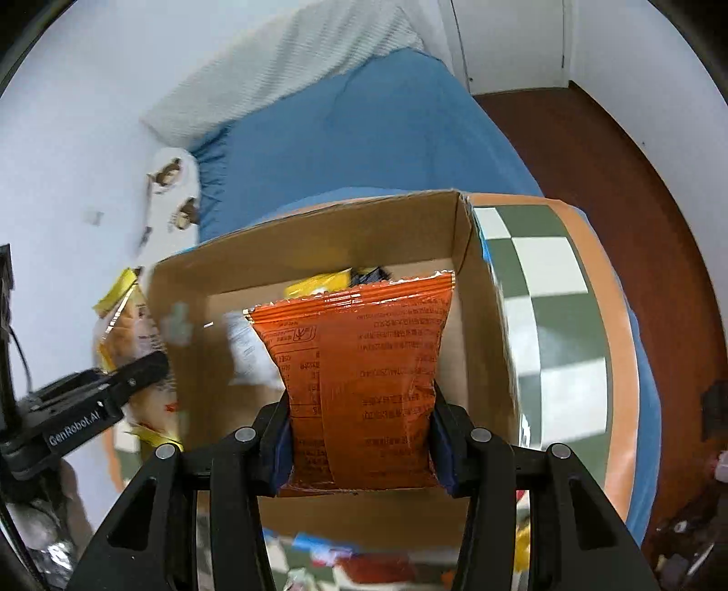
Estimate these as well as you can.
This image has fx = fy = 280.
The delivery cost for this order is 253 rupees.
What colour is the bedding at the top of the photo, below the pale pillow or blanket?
The bedding is blue.
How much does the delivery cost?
The delivery costs 253 rupees.
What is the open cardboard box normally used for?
Storing or carrying things
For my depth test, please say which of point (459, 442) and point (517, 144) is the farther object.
point (517, 144)
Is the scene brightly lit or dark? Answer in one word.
Bright
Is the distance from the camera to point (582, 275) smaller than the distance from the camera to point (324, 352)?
nope
